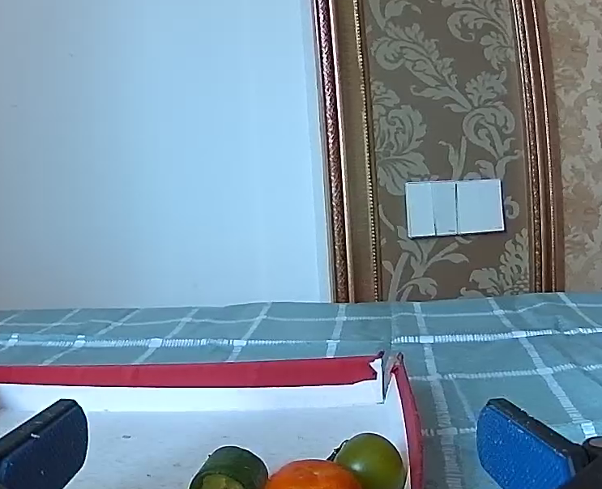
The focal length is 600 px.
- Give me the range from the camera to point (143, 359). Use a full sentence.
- Looking through the camera, point (143, 359) is about 55.4 cm away.
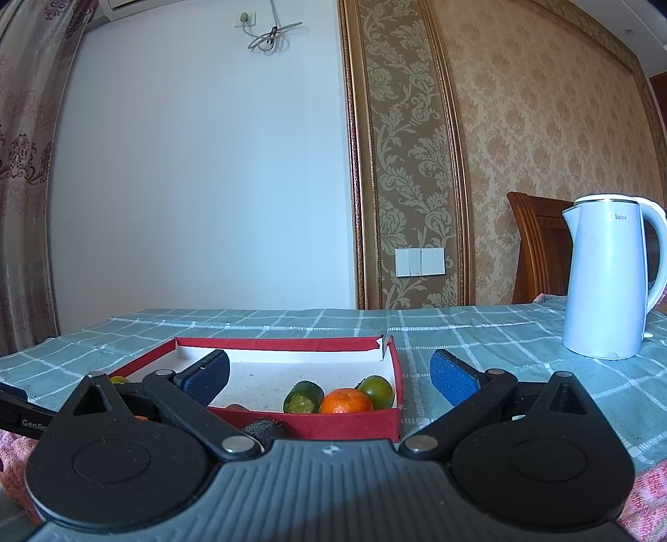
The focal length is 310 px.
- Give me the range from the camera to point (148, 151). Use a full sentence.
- Looking through the camera, point (148, 151) is about 92.4 cm away.
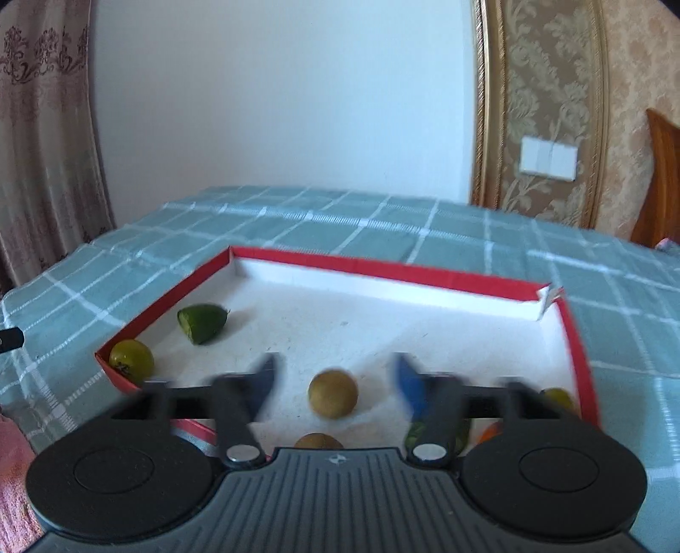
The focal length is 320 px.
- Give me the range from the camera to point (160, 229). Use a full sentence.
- Looking through the camera, point (160, 229) is about 48.9 cm away.
